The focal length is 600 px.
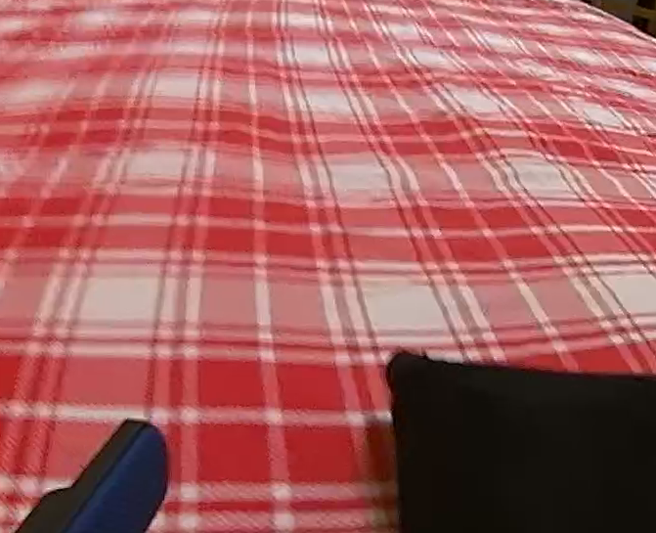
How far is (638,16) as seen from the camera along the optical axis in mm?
2160

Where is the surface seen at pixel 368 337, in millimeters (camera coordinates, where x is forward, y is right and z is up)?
(320, 21, -38)

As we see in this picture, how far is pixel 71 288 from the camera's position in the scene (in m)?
0.324

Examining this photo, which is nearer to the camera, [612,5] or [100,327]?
[100,327]

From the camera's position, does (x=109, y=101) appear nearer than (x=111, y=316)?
No

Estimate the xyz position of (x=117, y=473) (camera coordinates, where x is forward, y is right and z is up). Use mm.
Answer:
(93, -37, -35)

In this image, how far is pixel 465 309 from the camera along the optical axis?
34.5cm

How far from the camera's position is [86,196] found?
407 mm

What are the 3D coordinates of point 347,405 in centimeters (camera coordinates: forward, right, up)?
(28.0, 0.8, -6.6)

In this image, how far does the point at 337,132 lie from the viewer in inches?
21.32

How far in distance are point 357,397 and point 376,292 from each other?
84 millimetres

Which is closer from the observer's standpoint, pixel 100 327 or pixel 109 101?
pixel 100 327

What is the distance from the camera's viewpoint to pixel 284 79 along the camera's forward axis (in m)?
0.640

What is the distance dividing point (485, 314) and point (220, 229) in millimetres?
176

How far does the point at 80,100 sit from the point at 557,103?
0.525 metres

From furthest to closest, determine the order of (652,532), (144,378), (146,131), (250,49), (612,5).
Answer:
(612,5) → (250,49) → (146,131) → (144,378) → (652,532)

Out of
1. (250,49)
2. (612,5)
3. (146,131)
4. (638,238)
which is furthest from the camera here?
(612,5)

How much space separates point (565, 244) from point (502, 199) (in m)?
0.072

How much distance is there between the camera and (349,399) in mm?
284

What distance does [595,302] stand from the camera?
1.148 ft

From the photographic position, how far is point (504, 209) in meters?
0.445

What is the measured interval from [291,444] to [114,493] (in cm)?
17.2

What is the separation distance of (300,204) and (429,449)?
0.765ft
